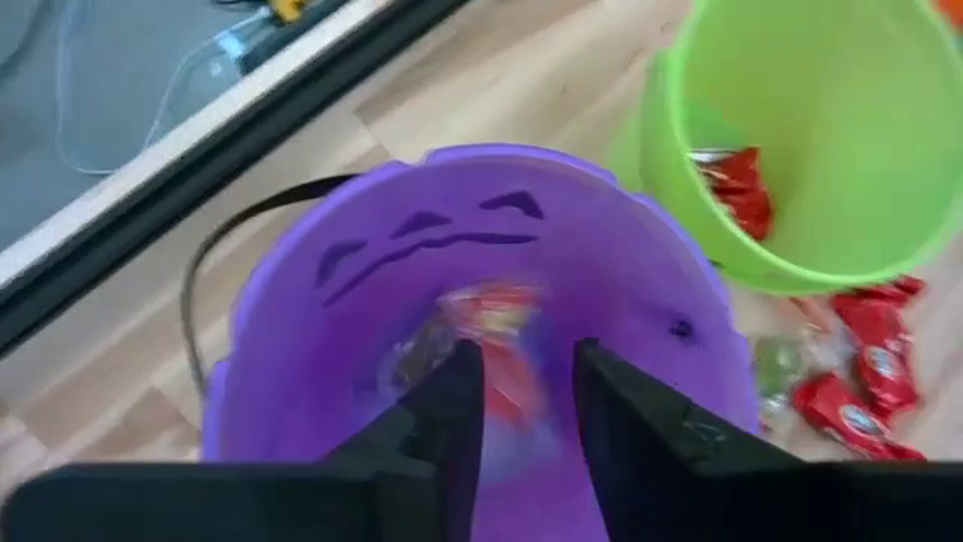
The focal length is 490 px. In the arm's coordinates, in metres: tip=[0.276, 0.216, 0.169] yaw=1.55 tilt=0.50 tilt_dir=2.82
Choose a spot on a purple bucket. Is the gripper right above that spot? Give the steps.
Purple bucket: at (503, 211)
Spot straight below the gripper: (457, 349)
Error right in the picture ≈ 0.011 m
Error up in the picture ≈ 0.058 m
Picture right, in the arm's axes = (cos(yaw), sin(yaw)) = (cos(1.55), sin(1.55)) = (0.021, 1.000)
Picture up, in the arm's axes = (-sin(yaw), cos(yaw)) = (-1.000, 0.021)
Move = error right × picture right + error up × picture up = 0.011 × (0.021, 1.000) + 0.058 × (-1.000, 0.021) = (-0.058, 0.012) m
Target = tip + move = (0.276, 0.216) + (-0.058, 0.012) = (0.218, 0.228) m
Length of the move = √((-0.058)² + 0.012²) = 0.059 m
Lined up (within 0.02 m)? 0.059 ≥ 0.02, so no
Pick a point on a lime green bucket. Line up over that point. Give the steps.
Lime green bucket: at (820, 80)
Spot straight below the gripper: (457, 349)
Error right in the picture ≈ 0.187 m
Error up in the picture ≈ 0.141 m
Picture right, in the arm's axes = (cos(yaw), sin(yaw)) = (cos(1.55), sin(1.55)) = (0.021, 1.000)
Picture up, in the arm's axes = (-sin(yaw), cos(yaw)) = (-1.000, 0.021)
Move = error right × picture right + error up × picture up = 0.187 × (0.021, 1.000) + 0.141 × (-1.000, 0.021) = (-0.137, 0.190) m
Target = tip + move = (0.276, 0.216) + (-0.137, 0.190) = (0.139, 0.406) m
Length of the move = √((-0.137)² + 0.190²) = 0.234 m
Lined up already (within 0.02 m)? 0.234 ≥ 0.02, so no
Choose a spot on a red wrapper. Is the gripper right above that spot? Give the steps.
Red wrapper: at (828, 404)
Spot straight below the gripper: (457, 349)
Error right in the picture ≈ 0.234 m
Error up in the picture ≈ -0.036 m
Picture right, in the arm's axes = (cos(yaw), sin(yaw)) = (cos(1.55), sin(1.55)) = (0.021, 1.000)
Picture up, in the arm's axes = (-sin(yaw), cos(yaw)) = (-1.000, 0.021)
Move = error right × picture right + error up × picture up = 0.234 × (0.021, 1.000) + (-0.036) × (-1.000, 0.021) = (0.041, 0.233) m
Target = tip + move = (0.276, 0.216) + (0.041, 0.233) = (0.317, 0.449) m
Length of the move = √(0.041² + 0.233²) = 0.237 m
Lined up (within 0.02 m)? 0.237 ≥ 0.02, so no
